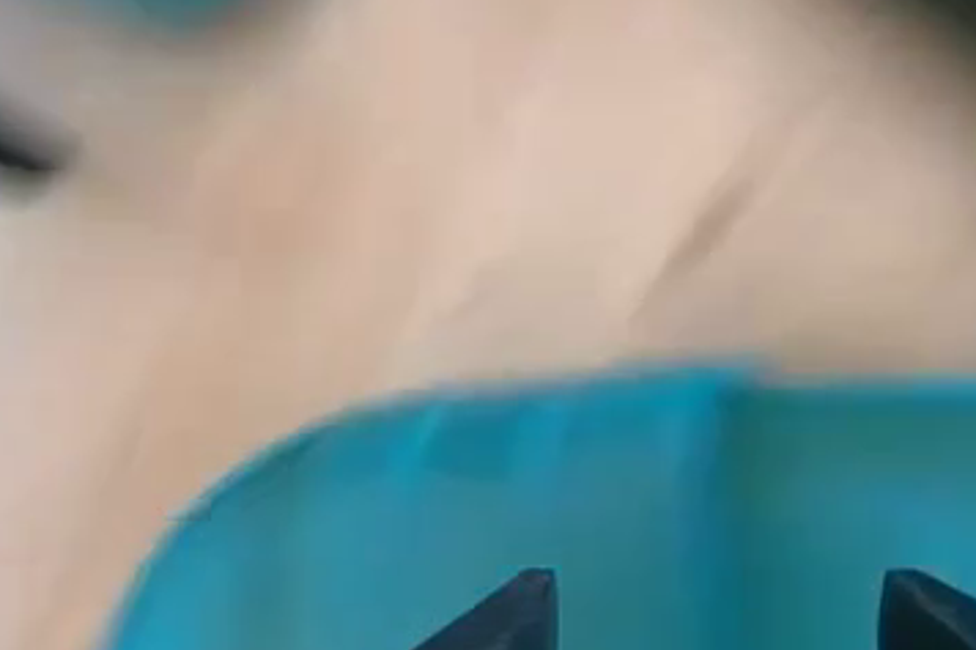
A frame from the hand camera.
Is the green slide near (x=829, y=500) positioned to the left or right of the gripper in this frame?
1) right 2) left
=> 1
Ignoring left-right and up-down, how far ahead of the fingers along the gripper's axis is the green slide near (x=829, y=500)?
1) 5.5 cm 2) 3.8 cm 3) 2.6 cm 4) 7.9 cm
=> 1
